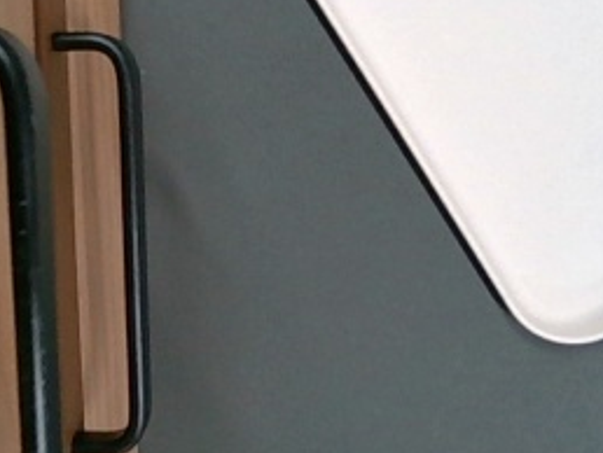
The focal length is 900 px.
Q: Where along the depth axis is the surface at [248, 412], counting from the camera?
A: ~0.491 m.
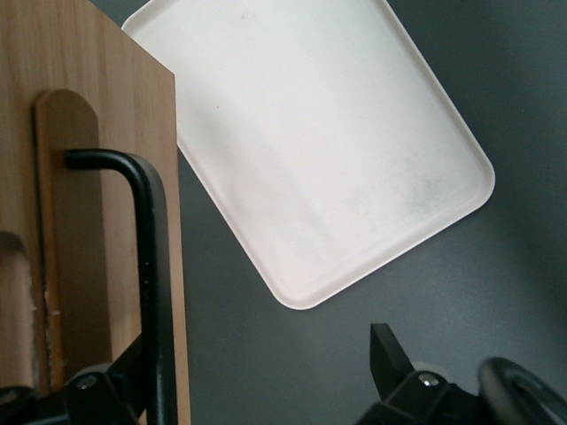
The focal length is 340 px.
Q: Where along the depth axis is the surface at [103, 161], counting from the camera?
A: ~0.128 m.
